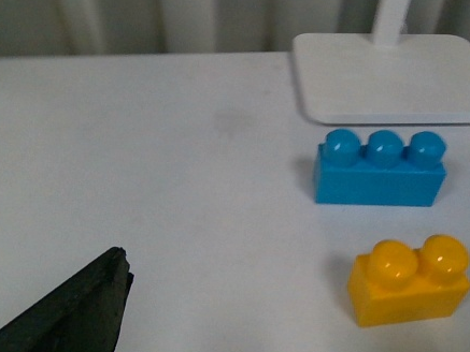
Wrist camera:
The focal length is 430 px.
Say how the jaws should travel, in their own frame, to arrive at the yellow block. right by 6.9 cm, down by 10.5 cm and forward by 10.6 cm
